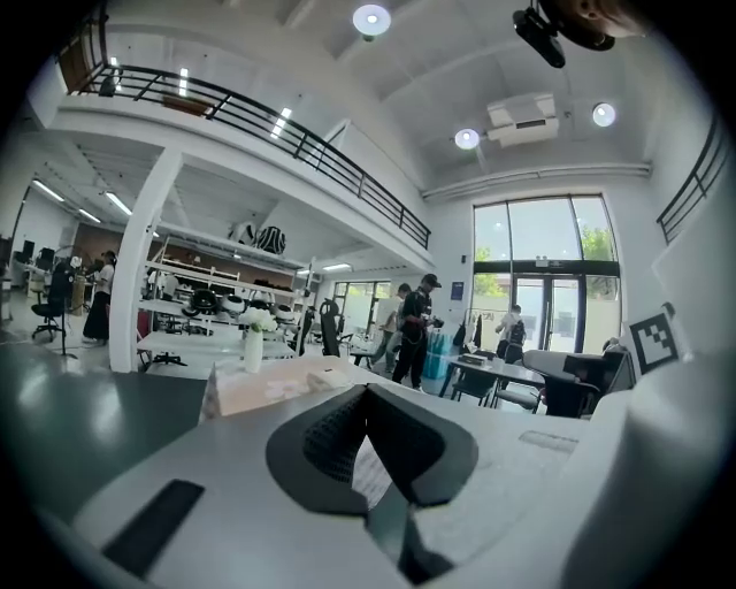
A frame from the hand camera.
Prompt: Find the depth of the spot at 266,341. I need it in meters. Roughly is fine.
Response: 2.39 m.

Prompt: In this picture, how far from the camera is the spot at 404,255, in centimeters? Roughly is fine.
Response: 351 cm.

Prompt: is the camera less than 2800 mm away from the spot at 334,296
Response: No.

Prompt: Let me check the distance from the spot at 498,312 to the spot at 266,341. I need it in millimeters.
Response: 4584 mm.

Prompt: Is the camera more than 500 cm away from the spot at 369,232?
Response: No.

